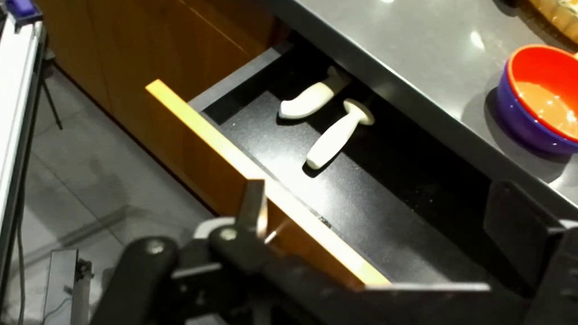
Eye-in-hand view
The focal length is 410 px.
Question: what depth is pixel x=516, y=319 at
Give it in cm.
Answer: Approximately 8.6 cm

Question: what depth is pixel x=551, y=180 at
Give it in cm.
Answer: Approximately 43.4 cm

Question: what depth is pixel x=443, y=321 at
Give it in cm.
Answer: Approximately 8.6 cm

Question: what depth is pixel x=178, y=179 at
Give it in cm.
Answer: Approximately 133.5 cm

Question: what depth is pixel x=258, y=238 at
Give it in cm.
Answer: Approximately 11.4 cm

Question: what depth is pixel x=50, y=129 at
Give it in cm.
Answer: Approximately 135.8 cm

